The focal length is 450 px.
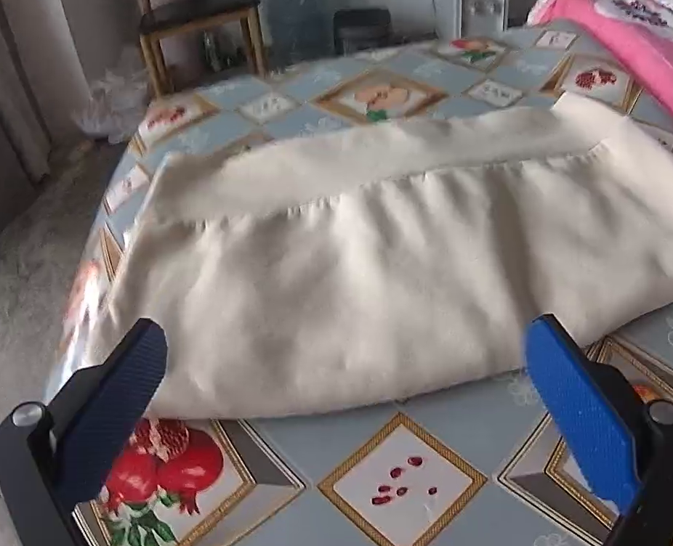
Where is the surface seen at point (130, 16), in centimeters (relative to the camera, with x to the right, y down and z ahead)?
(-90.9, -106.6, 154.3)

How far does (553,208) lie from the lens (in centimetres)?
31.6

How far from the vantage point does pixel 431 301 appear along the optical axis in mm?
273

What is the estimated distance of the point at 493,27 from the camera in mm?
1637

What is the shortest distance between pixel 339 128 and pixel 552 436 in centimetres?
38.3

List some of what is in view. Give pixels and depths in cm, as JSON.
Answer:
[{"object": "table", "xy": [395, 485], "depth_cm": 23.0}, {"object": "cream garment", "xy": [403, 261], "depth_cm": 29.4}, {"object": "wooden chair", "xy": [192, 13], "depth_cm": 115.2}]

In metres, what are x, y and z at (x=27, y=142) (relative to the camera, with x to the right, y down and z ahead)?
(-1.085, -0.404, 1.237)

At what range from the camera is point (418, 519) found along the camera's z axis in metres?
0.214

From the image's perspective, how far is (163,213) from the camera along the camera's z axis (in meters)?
0.357

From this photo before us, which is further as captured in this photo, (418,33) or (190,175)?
(418,33)

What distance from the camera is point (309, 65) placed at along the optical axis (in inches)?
23.97

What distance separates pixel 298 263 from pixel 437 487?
0.176 metres

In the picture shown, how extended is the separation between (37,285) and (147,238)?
0.960 meters

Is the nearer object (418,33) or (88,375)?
(88,375)

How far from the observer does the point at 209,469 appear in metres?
0.246

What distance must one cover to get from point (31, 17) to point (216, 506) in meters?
1.740

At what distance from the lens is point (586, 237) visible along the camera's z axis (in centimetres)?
29.3

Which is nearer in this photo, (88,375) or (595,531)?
(88,375)
